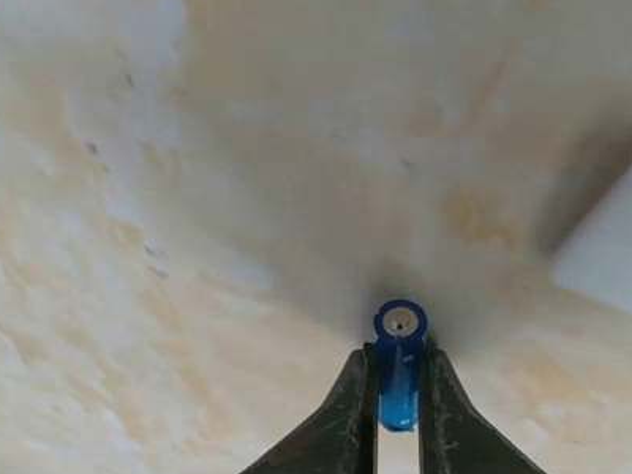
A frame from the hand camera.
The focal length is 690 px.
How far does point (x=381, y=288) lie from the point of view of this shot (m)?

Maybe 0.136 m.

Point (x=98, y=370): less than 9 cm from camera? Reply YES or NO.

NO

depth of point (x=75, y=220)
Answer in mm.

I'd estimate 156 mm.

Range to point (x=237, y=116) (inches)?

Roughly 4.5 in from the viewpoint.

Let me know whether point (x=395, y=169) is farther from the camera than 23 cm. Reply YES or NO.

NO

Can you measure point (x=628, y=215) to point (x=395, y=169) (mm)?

Around 37 mm.

